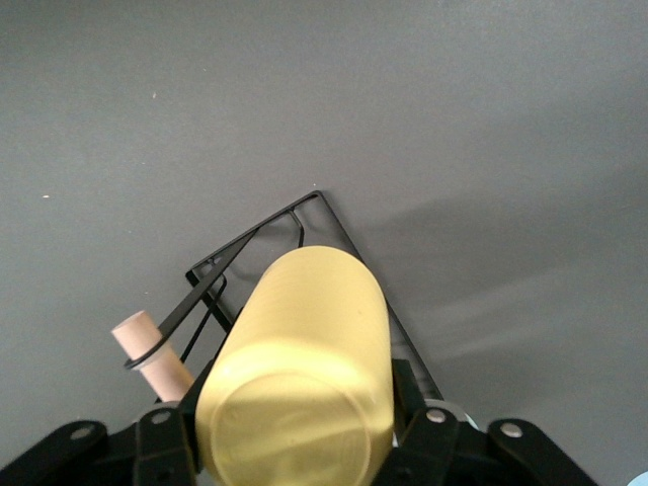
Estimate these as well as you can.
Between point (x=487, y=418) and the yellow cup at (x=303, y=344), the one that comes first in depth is the yellow cup at (x=303, y=344).
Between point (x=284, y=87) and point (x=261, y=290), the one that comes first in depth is point (x=261, y=290).
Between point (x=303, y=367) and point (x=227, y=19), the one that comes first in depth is point (x=303, y=367).
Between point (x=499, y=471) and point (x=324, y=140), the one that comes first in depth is point (x=499, y=471).
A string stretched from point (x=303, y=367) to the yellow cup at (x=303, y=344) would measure 0.6 centimeters.
